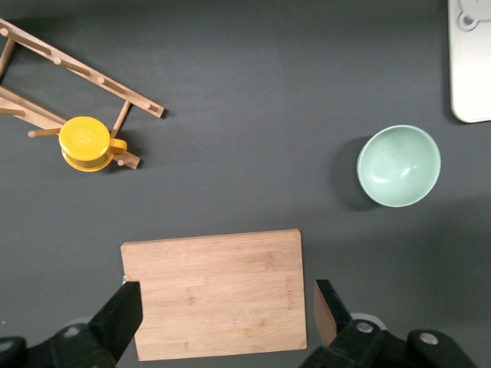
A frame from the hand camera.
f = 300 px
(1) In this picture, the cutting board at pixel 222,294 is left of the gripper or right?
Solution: I'm going with left.
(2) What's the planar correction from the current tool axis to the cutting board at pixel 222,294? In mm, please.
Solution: Move the gripper 38 mm left and 175 mm down.
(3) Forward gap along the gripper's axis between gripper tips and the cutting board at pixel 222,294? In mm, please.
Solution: Around 382 mm to go.
